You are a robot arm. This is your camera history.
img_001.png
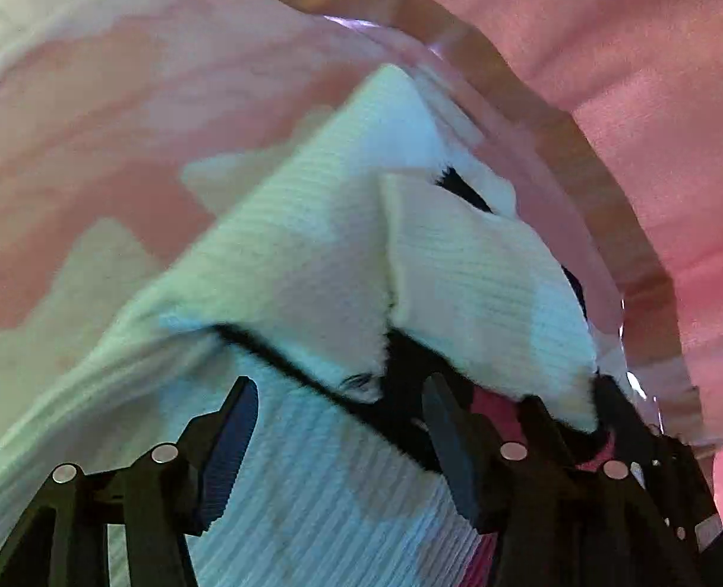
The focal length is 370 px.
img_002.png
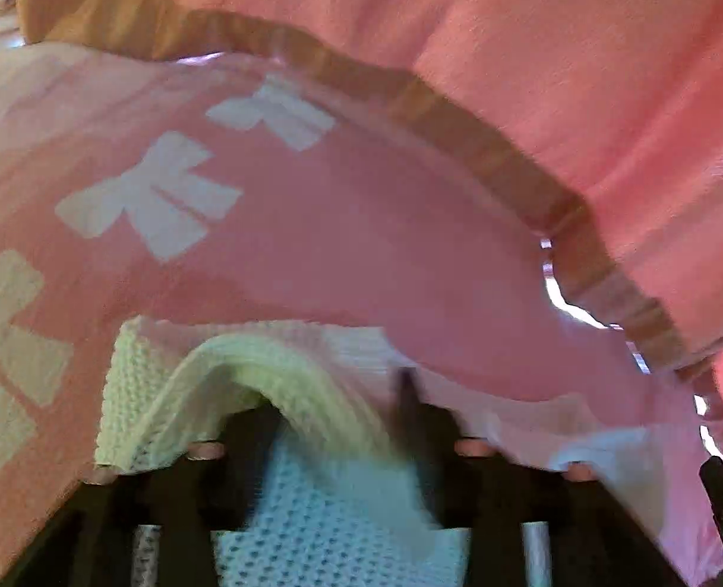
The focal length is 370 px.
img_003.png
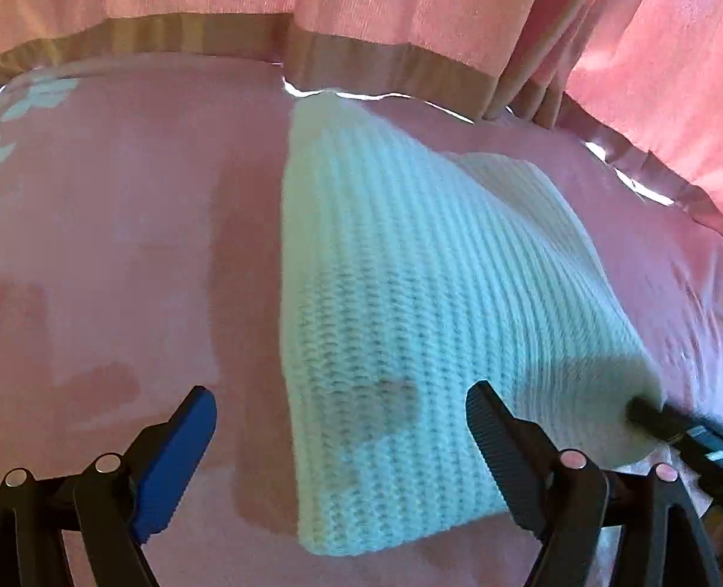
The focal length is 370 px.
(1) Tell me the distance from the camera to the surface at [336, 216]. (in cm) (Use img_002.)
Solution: 27 centimetres
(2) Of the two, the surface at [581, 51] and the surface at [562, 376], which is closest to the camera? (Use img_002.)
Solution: the surface at [581, 51]
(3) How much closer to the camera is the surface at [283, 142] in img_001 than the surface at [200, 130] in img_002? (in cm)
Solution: 7 centimetres
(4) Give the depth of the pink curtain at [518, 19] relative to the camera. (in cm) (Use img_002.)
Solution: 21 centimetres
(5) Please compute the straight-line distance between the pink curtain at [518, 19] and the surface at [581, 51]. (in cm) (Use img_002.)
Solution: 6 centimetres
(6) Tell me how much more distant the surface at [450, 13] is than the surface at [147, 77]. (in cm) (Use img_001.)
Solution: 8 centimetres
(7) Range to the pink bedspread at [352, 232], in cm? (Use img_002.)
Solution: 27 centimetres
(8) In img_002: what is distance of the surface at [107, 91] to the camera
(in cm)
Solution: 22 centimetres
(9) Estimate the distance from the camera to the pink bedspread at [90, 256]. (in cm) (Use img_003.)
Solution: 19 centimetres
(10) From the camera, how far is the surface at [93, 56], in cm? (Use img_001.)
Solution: 13 centimetres
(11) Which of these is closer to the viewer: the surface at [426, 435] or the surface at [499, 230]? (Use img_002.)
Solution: the surface at [426, 435]
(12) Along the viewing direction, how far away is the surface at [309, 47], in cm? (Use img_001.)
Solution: 22 centimetres
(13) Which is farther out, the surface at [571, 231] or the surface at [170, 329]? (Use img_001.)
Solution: the surface at [571, 231]
